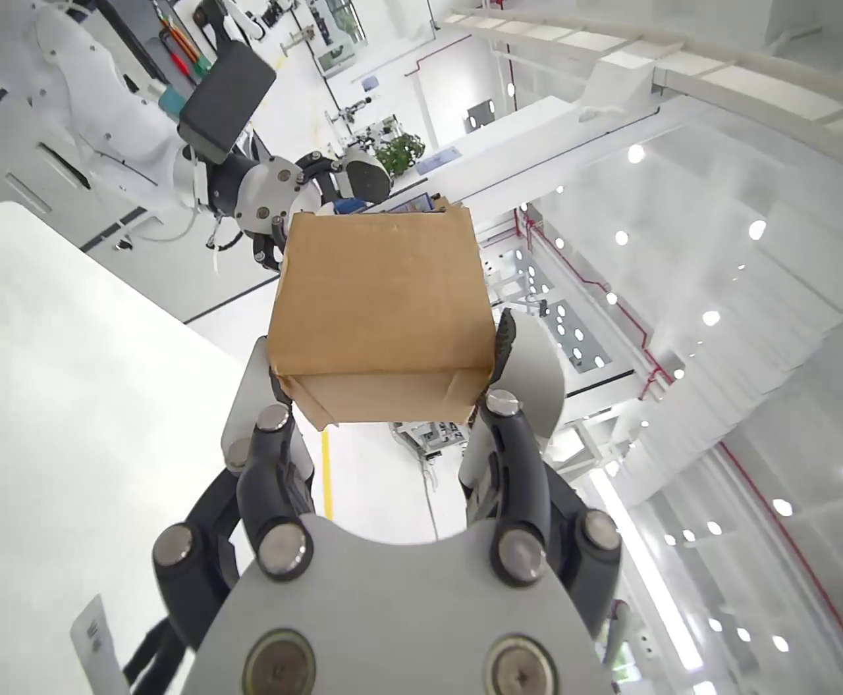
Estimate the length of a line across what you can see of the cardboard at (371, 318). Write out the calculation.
Actual span ≈ 7.2 cm
Endpoints: (270, 322), (491, 314)
Span in the image = √((491 - 270)² + (322 - 314)²) = 221 px
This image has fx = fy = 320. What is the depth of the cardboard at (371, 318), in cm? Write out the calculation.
Depth = focal length × actual span / span in the image = 320 × 7.2 / 221 = 10.4 cm
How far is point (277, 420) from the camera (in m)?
0.086
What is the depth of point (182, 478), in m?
0.617
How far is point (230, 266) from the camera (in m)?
1.007
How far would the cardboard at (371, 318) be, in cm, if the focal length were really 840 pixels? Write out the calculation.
Depth = focal length × actual span / span in the image = 840 × 7.2 / 221 = 27.4 cm
